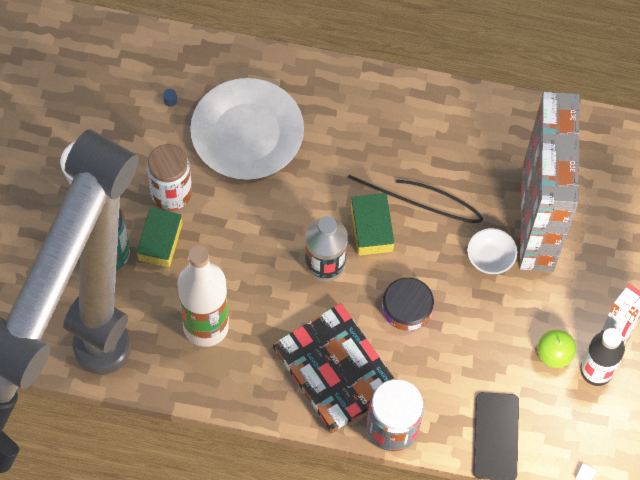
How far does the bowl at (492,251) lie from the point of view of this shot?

approx. 315 cm

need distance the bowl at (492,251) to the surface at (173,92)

approx. 62 cm

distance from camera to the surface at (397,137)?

approx. 324 cm

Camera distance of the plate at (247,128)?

approx. 323 cm

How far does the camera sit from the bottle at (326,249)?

approx. 302 cm

